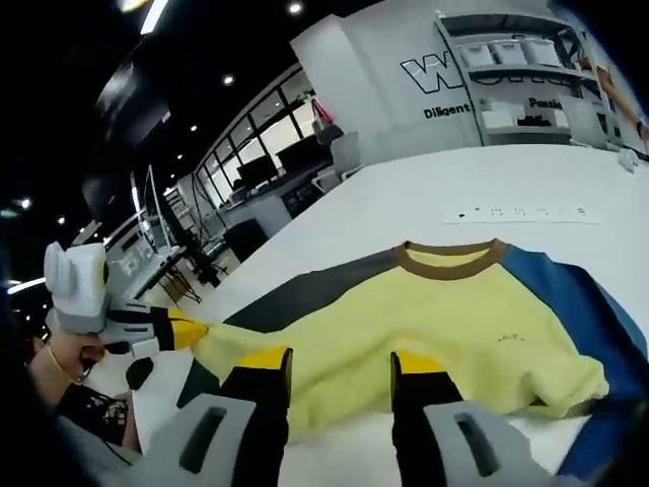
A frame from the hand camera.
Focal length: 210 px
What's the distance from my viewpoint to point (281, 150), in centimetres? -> 339.2 cm
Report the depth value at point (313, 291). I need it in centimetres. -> 28.3 cm
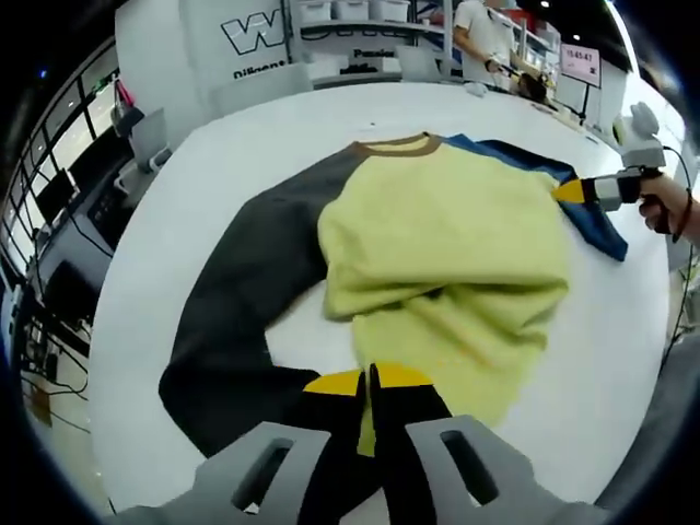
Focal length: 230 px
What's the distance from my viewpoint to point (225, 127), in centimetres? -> 52.2 cm
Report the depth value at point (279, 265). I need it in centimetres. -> 16.6 cm
